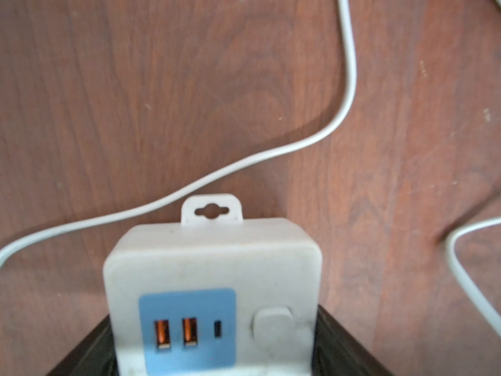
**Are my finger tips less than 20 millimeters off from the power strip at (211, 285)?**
No

